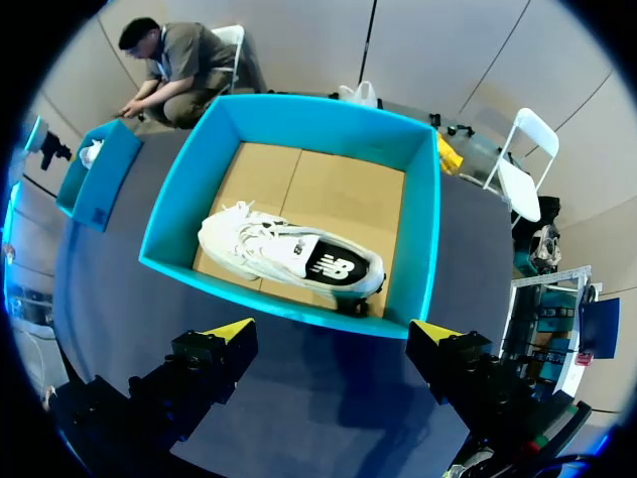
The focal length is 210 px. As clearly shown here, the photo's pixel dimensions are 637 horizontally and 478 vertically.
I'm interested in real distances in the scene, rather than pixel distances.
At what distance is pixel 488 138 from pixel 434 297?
193.5cm

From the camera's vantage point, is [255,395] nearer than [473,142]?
Yes

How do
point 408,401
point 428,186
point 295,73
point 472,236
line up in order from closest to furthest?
point 428,186
point 408,401
point 472,236
point 295,73

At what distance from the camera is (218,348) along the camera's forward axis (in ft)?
0.217

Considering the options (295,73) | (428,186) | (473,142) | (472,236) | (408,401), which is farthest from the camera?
(473,142)

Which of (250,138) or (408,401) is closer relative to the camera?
(408,401)

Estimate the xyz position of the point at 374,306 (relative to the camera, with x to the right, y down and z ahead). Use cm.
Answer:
(9.2, 11.1, 33.1)

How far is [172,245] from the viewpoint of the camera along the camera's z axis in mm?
285

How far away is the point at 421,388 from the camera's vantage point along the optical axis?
28.8 cm

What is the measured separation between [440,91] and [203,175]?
5.251 ft

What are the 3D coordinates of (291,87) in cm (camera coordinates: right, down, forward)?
(-22.3, -115.1, 130.6)

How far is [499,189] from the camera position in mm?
1251

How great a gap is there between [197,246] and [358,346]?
0.341m

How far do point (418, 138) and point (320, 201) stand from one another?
0.671ft

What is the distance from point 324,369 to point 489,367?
1.038 ft

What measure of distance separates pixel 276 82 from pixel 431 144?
5.012 ft

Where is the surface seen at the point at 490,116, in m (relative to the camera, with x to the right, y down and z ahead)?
(1.341, -1.008, 1.058)

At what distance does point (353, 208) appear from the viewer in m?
0.373

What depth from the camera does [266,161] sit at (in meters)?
0.398

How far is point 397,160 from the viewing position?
0.363 meters

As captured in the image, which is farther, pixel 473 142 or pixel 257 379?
pixel 473 142

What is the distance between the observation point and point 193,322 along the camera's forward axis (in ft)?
1.077

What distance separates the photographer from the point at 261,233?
27.1 cm
